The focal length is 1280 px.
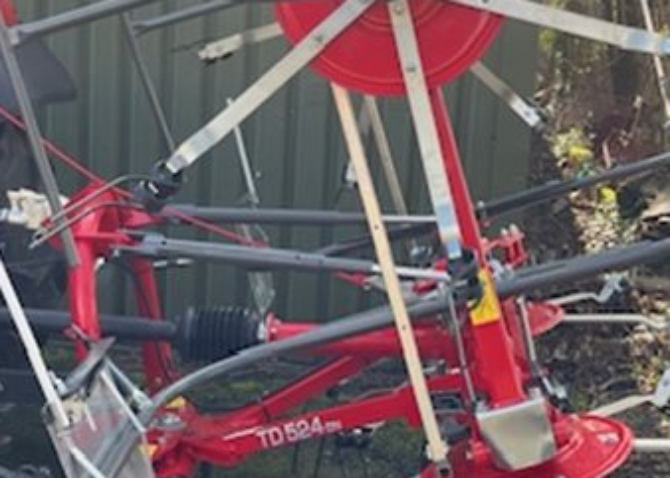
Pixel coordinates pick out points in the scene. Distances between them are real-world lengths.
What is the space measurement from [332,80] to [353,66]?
5 cm

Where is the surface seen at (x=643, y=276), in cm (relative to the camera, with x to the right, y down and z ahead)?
(135, 16, 558)

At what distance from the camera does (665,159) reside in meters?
3.24

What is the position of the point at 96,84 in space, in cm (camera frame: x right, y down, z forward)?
(-97, -63, 526)

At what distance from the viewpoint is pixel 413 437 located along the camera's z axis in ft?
14.1

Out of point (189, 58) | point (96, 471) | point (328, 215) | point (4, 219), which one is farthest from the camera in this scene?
point (189, 58)

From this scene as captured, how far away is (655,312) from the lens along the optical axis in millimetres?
5294

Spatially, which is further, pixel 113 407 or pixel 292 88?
pixel 292 88

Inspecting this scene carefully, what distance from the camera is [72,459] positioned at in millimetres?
2375

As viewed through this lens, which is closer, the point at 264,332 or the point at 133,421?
the point at 133,421

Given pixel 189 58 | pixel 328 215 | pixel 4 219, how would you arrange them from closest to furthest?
pixel 4 219 → pixel 328 215 → pixel 189 58

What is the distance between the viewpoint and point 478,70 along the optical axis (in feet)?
10.7

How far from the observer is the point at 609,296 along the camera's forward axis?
142 inches

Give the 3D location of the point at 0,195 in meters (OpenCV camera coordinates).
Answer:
(-0.94, -0.12, 3.62)

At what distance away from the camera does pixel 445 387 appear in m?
2.96

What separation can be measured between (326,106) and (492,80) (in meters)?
2.12

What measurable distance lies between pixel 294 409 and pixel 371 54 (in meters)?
0.98

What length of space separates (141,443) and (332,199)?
2.94 m

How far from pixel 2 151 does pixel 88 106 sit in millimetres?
1652

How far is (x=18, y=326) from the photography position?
2.51 meters

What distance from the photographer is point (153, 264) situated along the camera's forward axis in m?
3.21

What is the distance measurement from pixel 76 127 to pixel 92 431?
9.70 feet
